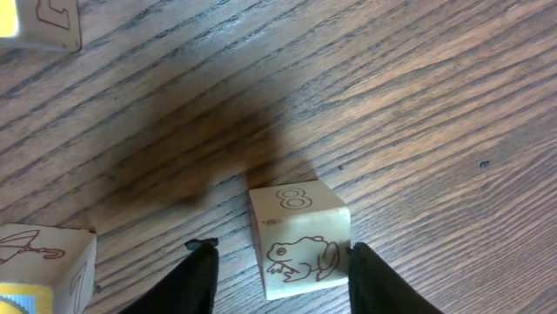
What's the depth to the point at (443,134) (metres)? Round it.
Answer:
around 0.13 m
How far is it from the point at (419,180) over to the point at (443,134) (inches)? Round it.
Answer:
around 1 in
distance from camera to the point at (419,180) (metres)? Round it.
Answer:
around 0.13 m
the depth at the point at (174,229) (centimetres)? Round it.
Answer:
around 11 cm
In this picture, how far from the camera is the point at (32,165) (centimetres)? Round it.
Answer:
around 10 cm
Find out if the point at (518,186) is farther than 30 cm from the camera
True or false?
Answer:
false
